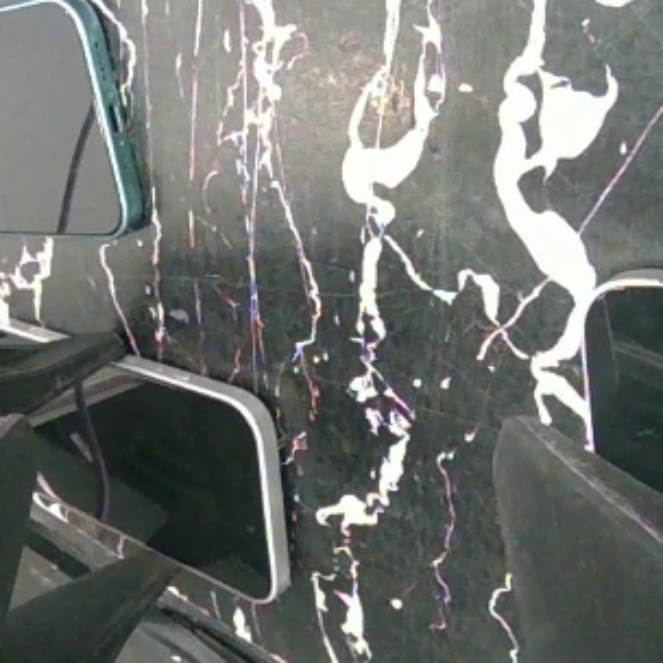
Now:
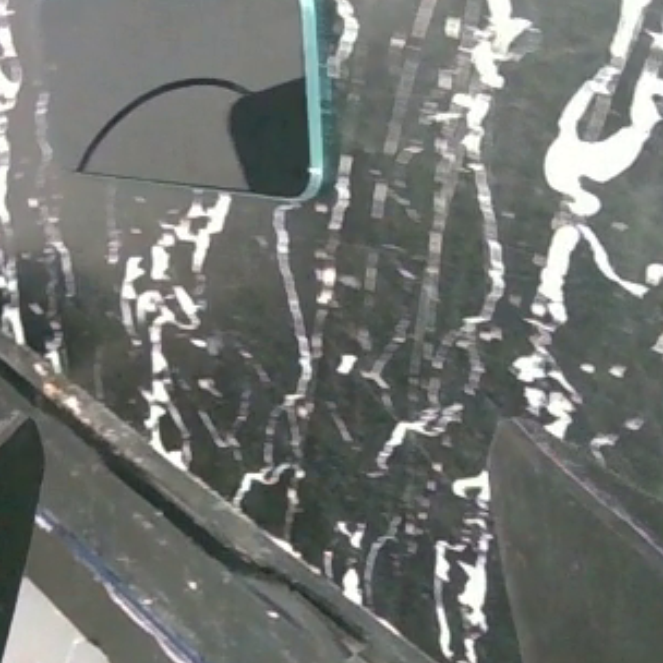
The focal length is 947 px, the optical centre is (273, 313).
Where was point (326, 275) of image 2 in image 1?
[157, 312]
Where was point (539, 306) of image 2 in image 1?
[361, 323]
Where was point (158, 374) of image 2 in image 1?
hidden
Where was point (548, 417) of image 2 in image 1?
[390, 437]
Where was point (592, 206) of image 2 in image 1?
[388, 213]
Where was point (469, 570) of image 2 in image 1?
[347, 599]
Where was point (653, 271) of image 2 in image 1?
[462, 276]
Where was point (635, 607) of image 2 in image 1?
on the gripper
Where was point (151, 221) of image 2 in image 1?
out of view
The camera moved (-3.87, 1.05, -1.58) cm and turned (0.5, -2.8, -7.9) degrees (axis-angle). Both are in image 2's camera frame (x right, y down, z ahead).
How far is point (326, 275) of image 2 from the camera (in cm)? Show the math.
In image 1: (157, 312)
Lens distortion: small
With the camera's turn undone = (157, 312) rotated by (-0.5, 2.8, 7.9) degrees = (204, 308)
Parallax in x = 204 - 326 = -122 px
Pixels from centre = 204 - 273 = -69 px
Depth = (focal length · move right - pixels from centre · move ahead) / parallax = (947 · (-3.87) - (-69) · (-1.58)) / (-122) = (-3664.89 - 109.02) / (-122) = -3773.91 / (-122) = 30.9 cm
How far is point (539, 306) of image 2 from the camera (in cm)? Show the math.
In image 1: (361, 323)
Lens distortion: small
With the camera's turn undone = (361, 323) rotated by (-0.5, 2.8, 7.9) degrees = (405, 347)
Parallax in x = 405 - 539 = -134 px
Pixels from centre = 405 - 273 = 132 px
Depth = (focal length · move right - pixels from centre · move ahead) / parallax = (947 · (-3.87) - 132 · (-1.58)) / (-134) = (-3664.89 - (-208.56)) / (-134) = -3456.33 / (-134) = 25.8 cm
